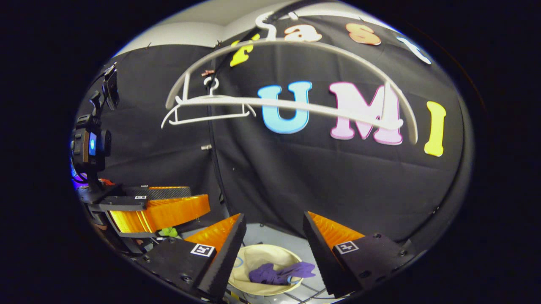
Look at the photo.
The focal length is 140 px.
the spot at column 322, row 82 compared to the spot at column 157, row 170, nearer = The spot at column 322, row 82
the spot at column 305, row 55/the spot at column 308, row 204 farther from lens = The spot at column 308, row 204
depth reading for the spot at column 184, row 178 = 785 millimetres
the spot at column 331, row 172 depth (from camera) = 574 millimetres
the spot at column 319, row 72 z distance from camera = 479 millimetres
